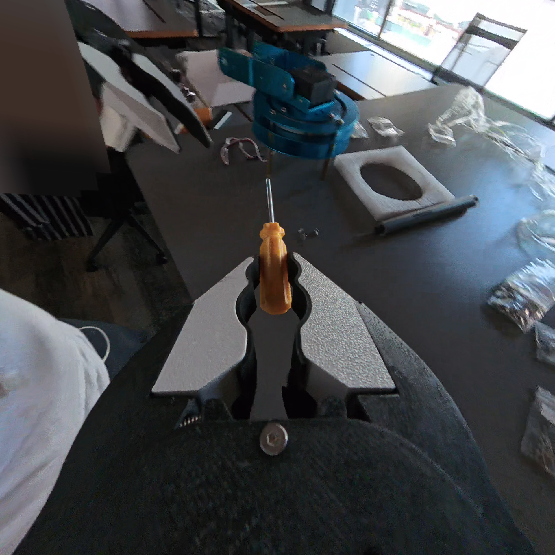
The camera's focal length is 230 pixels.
What depth would a depth sensor at the camera report for pixel (349, 305)? No need to be exact. Roughly 9 cm.
Say which is more distant from the camera: pixel (282, 9) or pixel (52, 494). Pixel (282, 9) is further away.
Find the distance between pixel (509, 483) and the camera. No need to be exact. Pixel (509, 483) sits about 16 cm away.
What is the depth value of pixel (490, 313)? No need to be exact. Maybe 23 cm.
